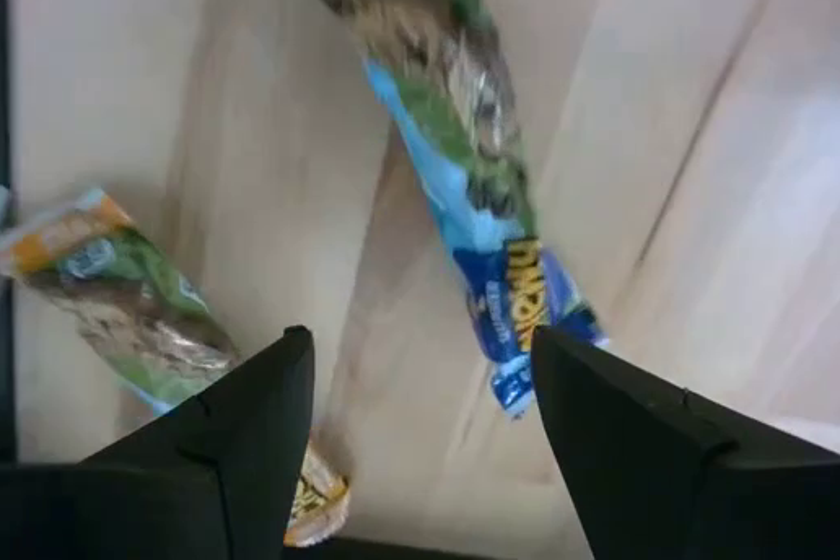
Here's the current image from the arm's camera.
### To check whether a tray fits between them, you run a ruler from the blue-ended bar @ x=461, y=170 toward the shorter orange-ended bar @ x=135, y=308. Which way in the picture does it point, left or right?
left

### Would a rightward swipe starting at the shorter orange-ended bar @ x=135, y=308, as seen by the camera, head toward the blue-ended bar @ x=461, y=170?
yes

